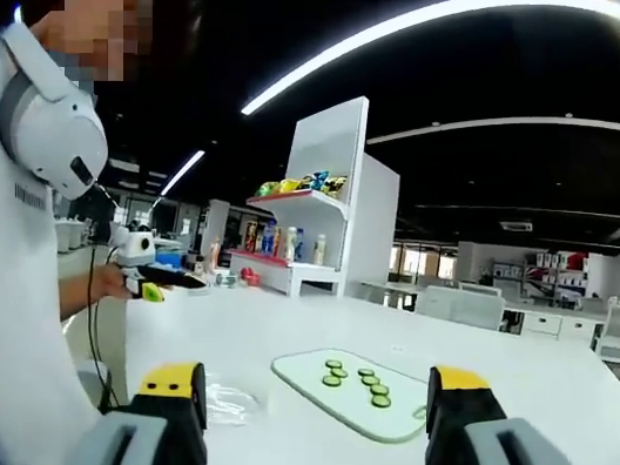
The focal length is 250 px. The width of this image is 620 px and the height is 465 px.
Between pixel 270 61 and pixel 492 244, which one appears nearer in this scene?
pixel 270 61

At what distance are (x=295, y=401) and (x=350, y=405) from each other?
8.0 cm

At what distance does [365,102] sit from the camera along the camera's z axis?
1510mm

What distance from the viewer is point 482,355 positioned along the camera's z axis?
1.668ft

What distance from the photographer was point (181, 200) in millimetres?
6284

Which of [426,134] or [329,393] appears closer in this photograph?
[329,393]

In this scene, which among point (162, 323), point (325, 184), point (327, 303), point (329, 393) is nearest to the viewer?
point (329, 393)

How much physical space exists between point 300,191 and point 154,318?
0.959m

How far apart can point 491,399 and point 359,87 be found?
3043mm

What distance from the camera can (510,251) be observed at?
4594mm

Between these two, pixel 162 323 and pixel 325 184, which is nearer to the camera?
pixel 162 323

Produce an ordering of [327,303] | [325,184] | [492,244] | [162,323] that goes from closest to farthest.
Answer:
[162,323]
[327,303]
[325,184]
[492,244]

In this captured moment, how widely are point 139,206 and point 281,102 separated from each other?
5.091 metres

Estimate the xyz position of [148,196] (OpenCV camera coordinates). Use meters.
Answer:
(-4.497, -1.071, 5.805)

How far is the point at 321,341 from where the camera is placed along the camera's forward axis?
0.582 metres

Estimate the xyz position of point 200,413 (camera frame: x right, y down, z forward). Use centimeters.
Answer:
(-4.5, 7.1, 7.2)

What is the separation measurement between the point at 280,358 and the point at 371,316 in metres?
0.623

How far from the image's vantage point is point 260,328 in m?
0.610

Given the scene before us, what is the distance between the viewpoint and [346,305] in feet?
3.684

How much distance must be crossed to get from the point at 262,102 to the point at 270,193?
1.613 metres

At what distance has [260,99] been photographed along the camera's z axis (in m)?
2.553

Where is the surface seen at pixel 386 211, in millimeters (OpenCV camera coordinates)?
(1158, -320, 3615)

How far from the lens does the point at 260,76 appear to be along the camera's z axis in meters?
2.476
